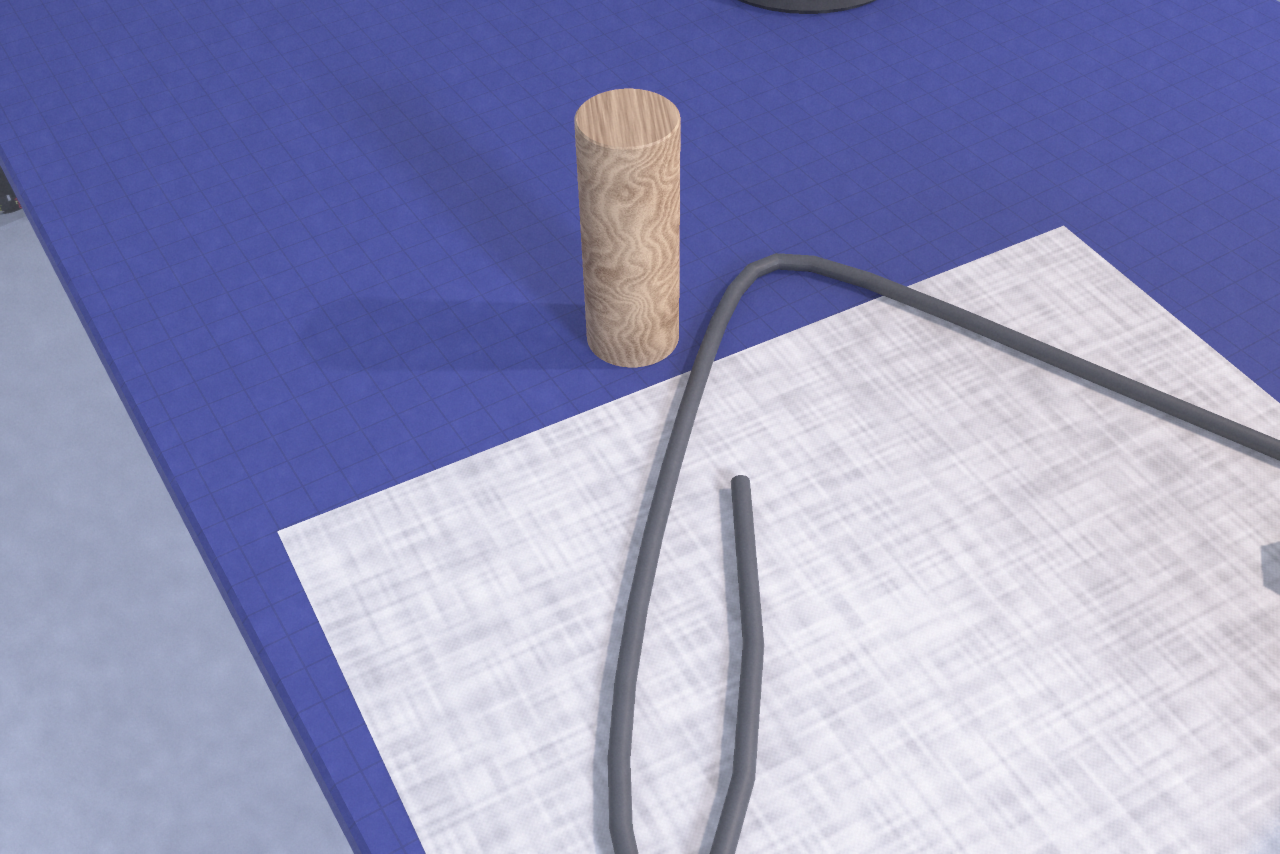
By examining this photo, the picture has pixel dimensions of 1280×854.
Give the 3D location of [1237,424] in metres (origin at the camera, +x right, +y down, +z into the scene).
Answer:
(0.190, -0.001, 0.443)

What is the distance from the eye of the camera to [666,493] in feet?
1.401

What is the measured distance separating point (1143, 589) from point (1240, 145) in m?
0.240

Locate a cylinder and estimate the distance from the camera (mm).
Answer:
(629, 224), 430 mm

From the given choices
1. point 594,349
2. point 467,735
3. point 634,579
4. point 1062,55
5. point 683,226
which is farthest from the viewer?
point 1062,55

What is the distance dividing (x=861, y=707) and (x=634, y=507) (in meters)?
0.095

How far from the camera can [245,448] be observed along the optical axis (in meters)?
0.451

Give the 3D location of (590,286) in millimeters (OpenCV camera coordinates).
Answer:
(-16, -46, 457)

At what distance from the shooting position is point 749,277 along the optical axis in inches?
19.59

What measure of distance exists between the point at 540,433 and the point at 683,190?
5.48 inches

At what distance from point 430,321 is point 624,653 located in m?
0.162

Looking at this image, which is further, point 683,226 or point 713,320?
point 683,226

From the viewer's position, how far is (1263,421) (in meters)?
0.452

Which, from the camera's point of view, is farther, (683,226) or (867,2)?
(867,2)

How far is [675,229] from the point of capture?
443 mm

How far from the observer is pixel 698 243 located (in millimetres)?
520

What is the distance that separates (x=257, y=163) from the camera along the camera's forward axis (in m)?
0.560

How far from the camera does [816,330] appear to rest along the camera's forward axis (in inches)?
19.12
